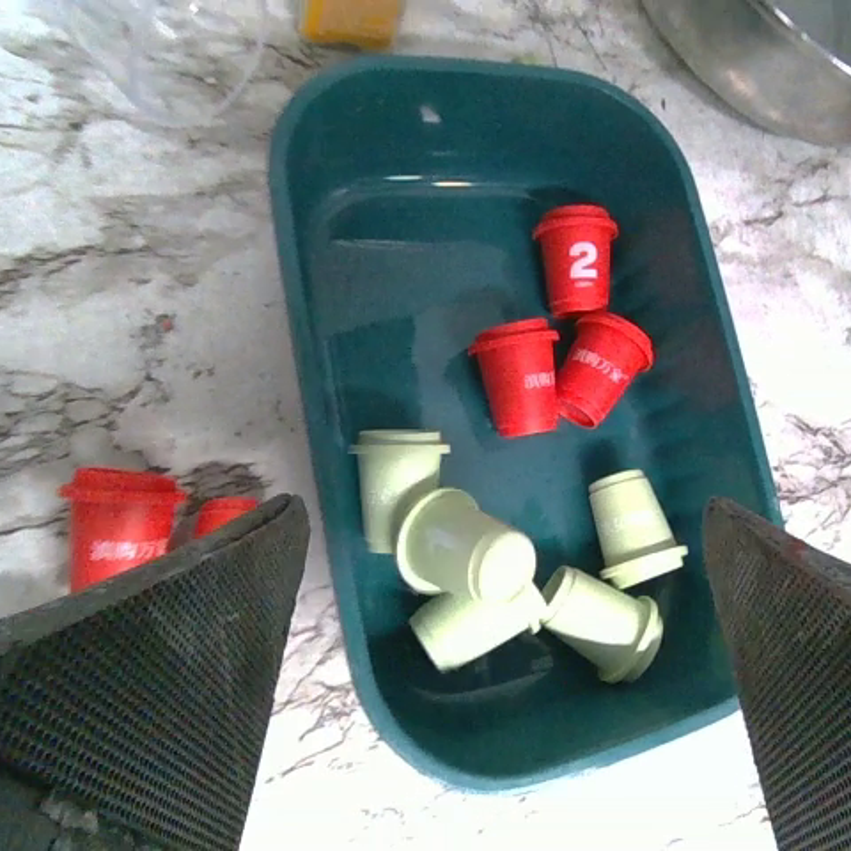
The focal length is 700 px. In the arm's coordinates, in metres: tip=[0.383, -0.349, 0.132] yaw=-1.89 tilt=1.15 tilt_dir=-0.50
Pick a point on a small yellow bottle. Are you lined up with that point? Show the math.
Small yellow bottle: at (362, 34)
Spot straight below the gripper: (380, 545)
Gap right in the picture ~ -0.017 m
Gap up in the picture ~ 0.216 m
Picture right, in the arm's axes = (cos(yaw), sin(yaw)) = (cos(-1.89), sin(-1.89)) = (-0.314, -0.949)
Picture up, in the arm's axes = (-sin(yaw), cos(yaw)) = (0.949, -0.314)
Move = gap right * picture right + gap up * picture up = -0.017 * (-0.314, -0.949) + 0.216 * (0.949, -0.314) = (0.210, -0.052) m
Goal = tip + move = (0.383, -0.349) + (0.210, -0.052) = (0.593, -0.401) m
Length of the move = sqrt(0.210**2 + (-0.052)**2) = 0.216 m
Lined up (within 0.02 m)? 0.216 >= 0.02, so no
